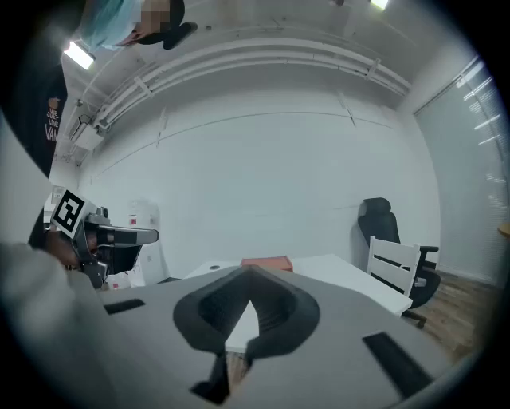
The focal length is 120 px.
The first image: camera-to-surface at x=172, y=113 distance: 1.34 m
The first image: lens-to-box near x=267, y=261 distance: 0.58 m
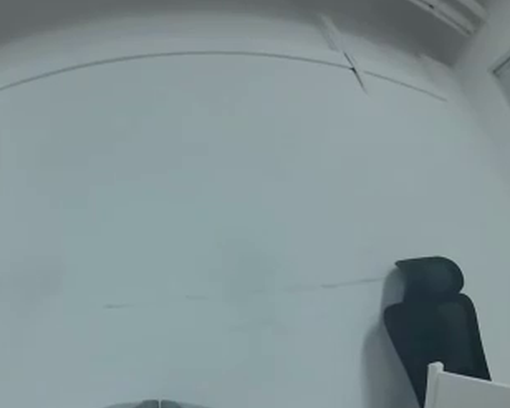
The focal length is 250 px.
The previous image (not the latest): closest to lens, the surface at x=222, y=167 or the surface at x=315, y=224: the surface at x=315, y=224
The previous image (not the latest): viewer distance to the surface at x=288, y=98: 1.16 m
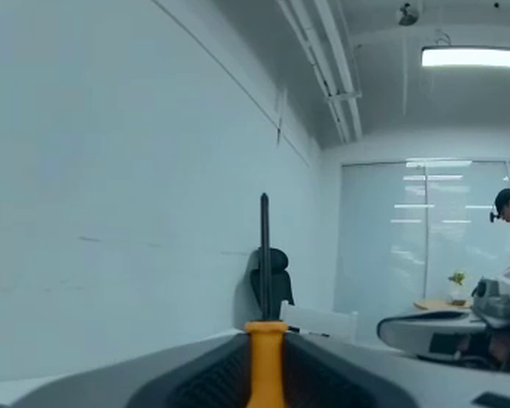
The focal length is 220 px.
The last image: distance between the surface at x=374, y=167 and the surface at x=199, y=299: 2.55 m
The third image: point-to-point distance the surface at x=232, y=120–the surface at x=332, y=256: 1.98 m
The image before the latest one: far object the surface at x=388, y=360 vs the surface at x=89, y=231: the surface at x=388, y=360
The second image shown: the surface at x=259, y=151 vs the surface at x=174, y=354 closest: the surface at x=174, y=354
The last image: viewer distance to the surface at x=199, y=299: 1.00 m
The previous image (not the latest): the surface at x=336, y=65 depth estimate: 1.35 m
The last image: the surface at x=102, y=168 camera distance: 0.68 m
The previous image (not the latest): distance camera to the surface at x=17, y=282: 0.54 m
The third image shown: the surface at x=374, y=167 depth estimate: 2.56 m
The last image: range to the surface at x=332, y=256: 2.52 m
